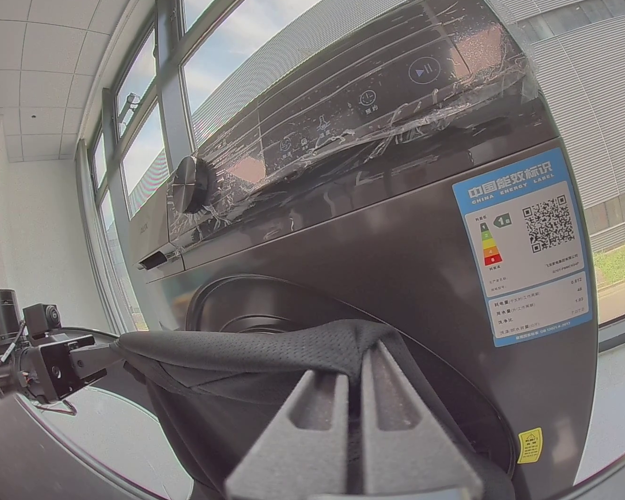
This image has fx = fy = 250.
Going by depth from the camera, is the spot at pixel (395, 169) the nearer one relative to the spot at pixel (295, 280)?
yes

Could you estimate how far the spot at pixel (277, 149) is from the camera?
approximately 6.8 inches

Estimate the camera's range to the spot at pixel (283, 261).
approximately 8.2 inches

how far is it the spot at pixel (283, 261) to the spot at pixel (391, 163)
approximately 4.7 inches

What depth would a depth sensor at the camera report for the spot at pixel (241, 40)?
approximately 40.7 inches

